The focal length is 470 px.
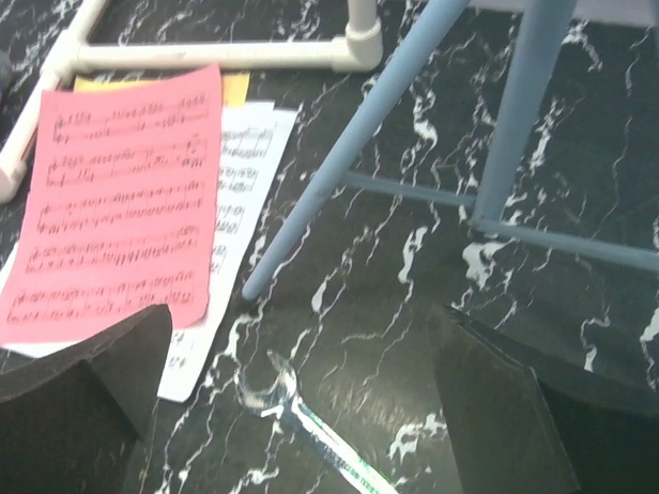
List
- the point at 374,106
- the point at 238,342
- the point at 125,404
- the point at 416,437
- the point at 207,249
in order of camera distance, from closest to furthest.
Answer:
the point at 125,404
the point at 374,106
the point at 416,437
the point at 238,342
the point at 207,249

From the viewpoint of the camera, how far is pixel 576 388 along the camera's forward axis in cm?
7.9

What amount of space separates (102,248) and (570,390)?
43.6 cm

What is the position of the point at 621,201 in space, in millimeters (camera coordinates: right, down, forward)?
(232, -36, 382)

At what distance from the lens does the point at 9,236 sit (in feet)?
1.49

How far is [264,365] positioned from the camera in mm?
358

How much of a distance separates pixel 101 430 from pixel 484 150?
1.301ft

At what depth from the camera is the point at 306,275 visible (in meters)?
0.39

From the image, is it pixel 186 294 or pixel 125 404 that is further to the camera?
pixel 186 294

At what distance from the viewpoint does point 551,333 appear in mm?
342

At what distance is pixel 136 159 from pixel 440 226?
1.027ft

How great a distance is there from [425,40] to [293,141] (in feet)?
0.90

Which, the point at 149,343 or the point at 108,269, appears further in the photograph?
the point at 108,269

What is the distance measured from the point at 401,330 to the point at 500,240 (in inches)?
4.33

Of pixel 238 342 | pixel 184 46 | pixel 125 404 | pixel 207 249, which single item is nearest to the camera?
pixel 125 404

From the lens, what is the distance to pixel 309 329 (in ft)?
1.20

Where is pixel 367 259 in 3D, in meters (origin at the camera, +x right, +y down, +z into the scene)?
(0.031, 0.010, 0.388)

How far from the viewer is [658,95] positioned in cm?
42.3

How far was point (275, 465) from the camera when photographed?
0.33 metres

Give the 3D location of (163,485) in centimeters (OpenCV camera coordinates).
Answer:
(-12.2, 17.5, 32.8)

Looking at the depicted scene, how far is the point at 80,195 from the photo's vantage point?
464 millimetres

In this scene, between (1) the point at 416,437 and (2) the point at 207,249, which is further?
(2) the point at 207,249

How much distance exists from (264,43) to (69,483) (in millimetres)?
528
